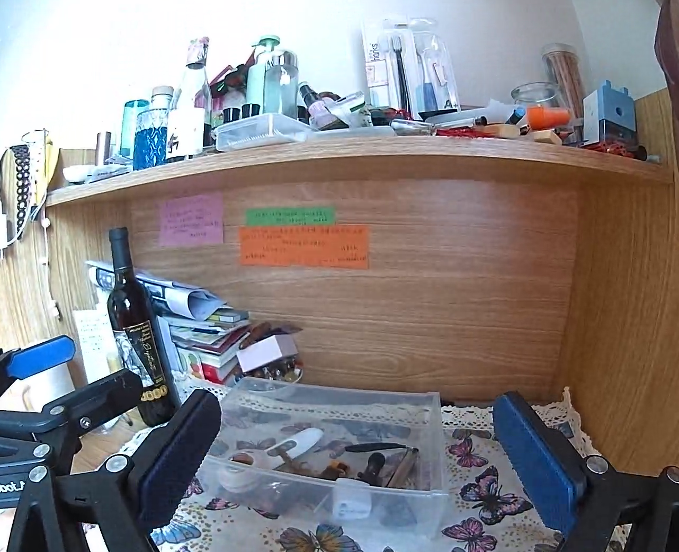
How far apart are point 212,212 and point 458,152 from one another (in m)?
0.417

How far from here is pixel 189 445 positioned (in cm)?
7.9

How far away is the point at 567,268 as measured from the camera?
0.396 m

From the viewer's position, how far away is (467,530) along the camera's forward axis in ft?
0.743

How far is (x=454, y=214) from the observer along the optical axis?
1.401 feet

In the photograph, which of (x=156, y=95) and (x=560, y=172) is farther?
(x=156, y=95)

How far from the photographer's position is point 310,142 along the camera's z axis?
240mm

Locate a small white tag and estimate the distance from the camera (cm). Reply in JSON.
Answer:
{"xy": [354, 504], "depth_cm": 23.3}

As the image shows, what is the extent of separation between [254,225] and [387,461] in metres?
0.387

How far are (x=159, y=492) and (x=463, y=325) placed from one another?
1.505 feet

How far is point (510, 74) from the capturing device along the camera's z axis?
376 millimetres

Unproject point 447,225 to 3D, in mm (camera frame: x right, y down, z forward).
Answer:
(149, -72, 433)

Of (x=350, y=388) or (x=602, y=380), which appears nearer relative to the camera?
(x=602, y=380)

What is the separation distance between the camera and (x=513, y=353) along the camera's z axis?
0.443 metres

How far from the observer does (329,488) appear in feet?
0.760

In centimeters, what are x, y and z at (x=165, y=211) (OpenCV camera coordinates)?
(-31.6, -12.2, 52.9)

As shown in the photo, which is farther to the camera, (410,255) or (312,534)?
(410,255)

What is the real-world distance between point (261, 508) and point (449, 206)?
1.433ft
